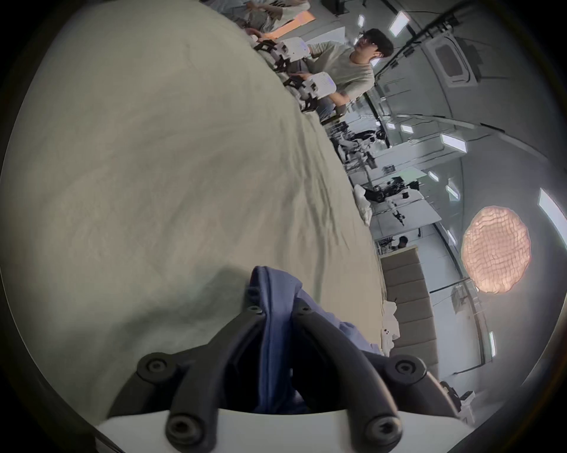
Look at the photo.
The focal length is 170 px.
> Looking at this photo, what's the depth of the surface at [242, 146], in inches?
Its depth is about 5.9 inches.
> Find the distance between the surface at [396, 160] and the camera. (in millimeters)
Around 4741 millimeters.
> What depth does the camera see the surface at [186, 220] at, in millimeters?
The camera is 87 millimeters from the surface at [186, 220].
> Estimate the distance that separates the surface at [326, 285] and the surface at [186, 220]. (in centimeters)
It's about 19.1 centimeters.
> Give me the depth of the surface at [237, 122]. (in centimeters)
Estimated at 15.5 centimeters.
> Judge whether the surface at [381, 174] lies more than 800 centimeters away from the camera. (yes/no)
No.
